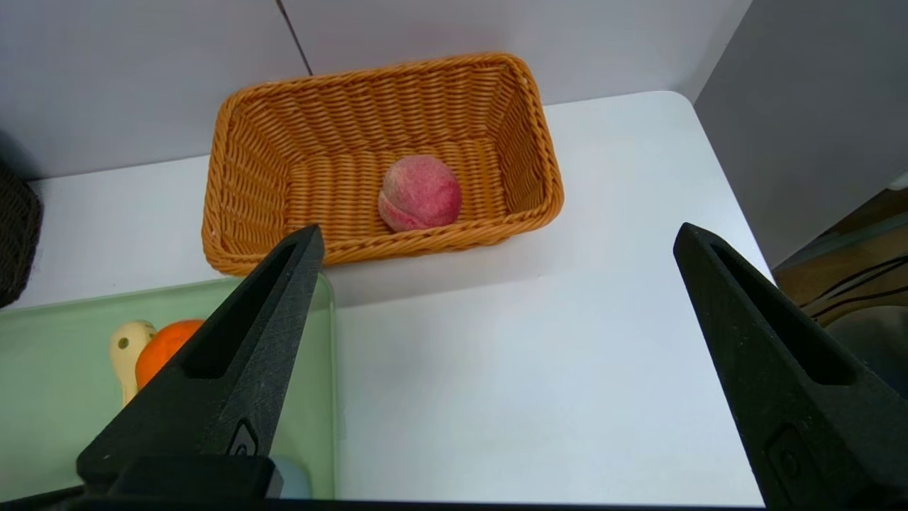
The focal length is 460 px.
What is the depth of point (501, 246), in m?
0.453
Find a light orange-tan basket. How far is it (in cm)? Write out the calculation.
Pixel: (235, 178)
Edges: (206, 188), (551, 140)
Size in the image = √((551 - 206)² + (188 - 140)²) = 348 px
True size ≈ 29.6 cm
Distance = focal length × true size / size in the image = 460 × 29.6 / 348 = 39.1 cm
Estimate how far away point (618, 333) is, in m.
0.408
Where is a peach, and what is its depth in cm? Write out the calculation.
Pixel: (421, 194)
Edges: (379, 196), (460, 187)
Size in the image = √((460 - 379)² + (196 - 187)²) = 81 px
True size ≈ 7.2 cm
Distance = focal length × true size / size in the image = 460 × 7.2 / 81 = 40.9 cm
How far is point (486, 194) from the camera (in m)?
0.462
